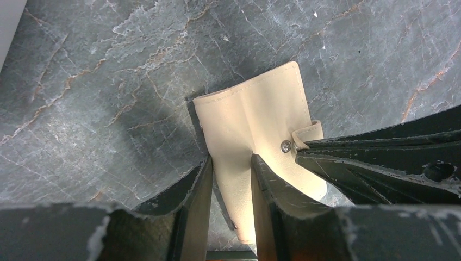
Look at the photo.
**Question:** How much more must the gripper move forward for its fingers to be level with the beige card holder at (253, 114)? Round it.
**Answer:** 2 cm

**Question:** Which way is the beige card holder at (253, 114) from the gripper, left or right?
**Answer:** right

